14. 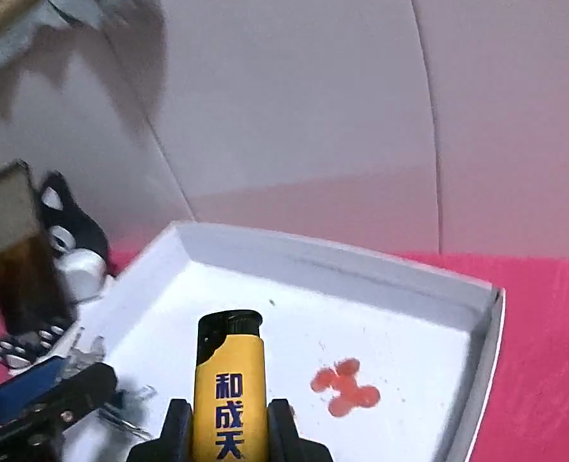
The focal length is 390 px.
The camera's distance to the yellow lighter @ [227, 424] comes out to 9.8 cm.
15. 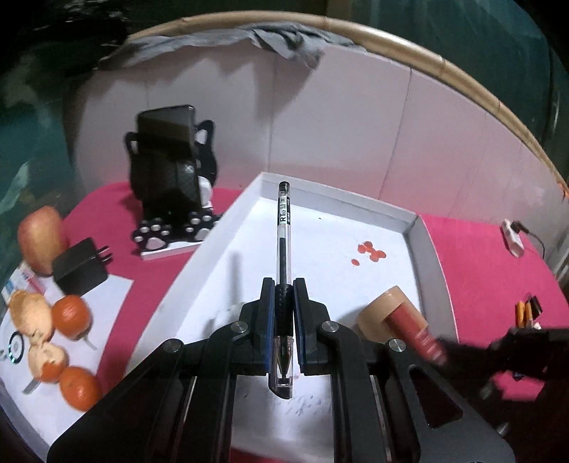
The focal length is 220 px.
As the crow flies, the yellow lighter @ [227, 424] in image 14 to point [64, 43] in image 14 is 28.5 cm.
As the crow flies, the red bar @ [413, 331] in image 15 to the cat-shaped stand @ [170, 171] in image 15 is 27.6 cm.
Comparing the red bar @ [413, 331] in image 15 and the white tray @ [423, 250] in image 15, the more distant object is the white tray.
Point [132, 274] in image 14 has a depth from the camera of 28.0 cm.
